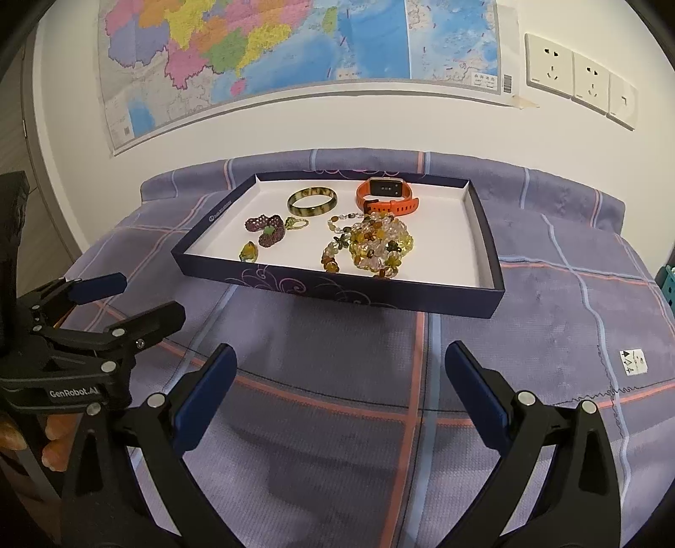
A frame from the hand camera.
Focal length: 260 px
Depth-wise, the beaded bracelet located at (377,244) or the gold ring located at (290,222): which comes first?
beaded bracelet
